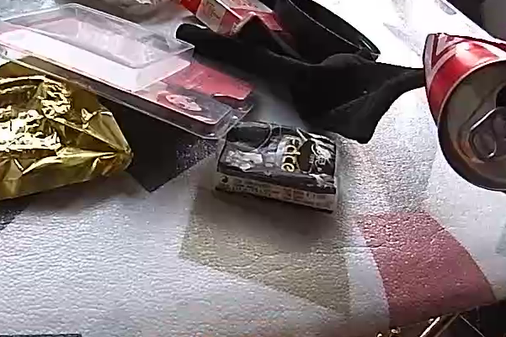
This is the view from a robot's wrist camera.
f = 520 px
Using top-left origin pixel coordinates, which of the black glove or the small black packet located at (281, 166) has the maximum vertical coordinate?
Answer: the small black packet
With y growing downward, would a filter keeping objects whose y is greater than the y of the small black packet located at (281, 166) keep the black glove?
Answer: no
